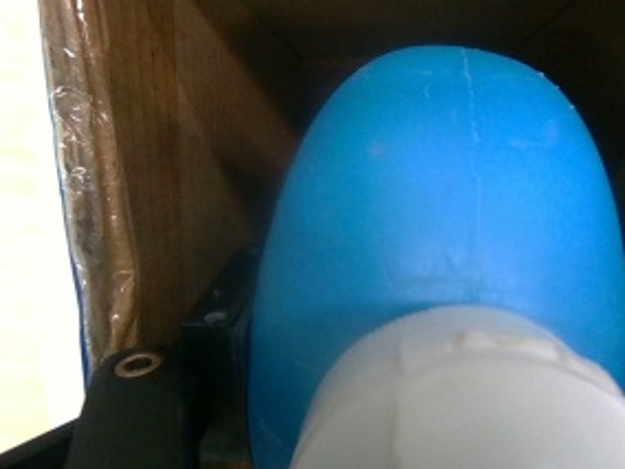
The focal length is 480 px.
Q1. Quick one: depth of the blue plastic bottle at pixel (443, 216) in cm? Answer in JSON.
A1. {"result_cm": 7.0}

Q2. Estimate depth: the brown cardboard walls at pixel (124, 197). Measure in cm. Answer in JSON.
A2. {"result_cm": 7.6}

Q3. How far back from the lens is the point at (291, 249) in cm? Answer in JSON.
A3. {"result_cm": 7.9}

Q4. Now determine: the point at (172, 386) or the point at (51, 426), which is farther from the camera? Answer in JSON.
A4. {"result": "point at (51, 426)"}

